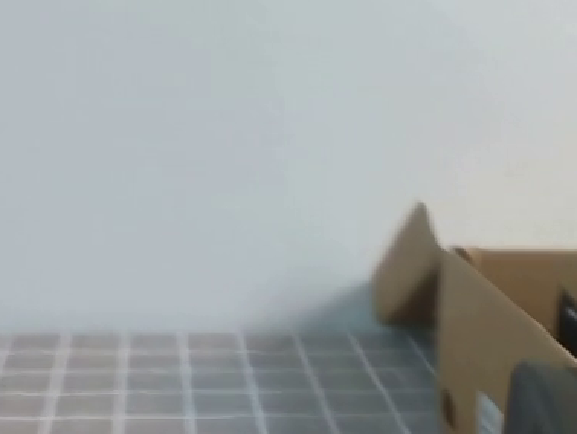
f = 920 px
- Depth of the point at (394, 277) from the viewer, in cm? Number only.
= 73.9
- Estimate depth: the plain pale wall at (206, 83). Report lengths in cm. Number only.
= 71.3
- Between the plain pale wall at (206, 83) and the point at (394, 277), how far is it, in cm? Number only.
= 21.2
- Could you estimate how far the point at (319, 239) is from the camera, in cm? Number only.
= 76.0
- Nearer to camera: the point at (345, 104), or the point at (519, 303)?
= point at (519, 303)
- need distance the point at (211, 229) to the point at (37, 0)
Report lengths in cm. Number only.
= 22.0
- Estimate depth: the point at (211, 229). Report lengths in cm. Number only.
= 74.8
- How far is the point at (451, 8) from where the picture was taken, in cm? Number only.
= 72.0
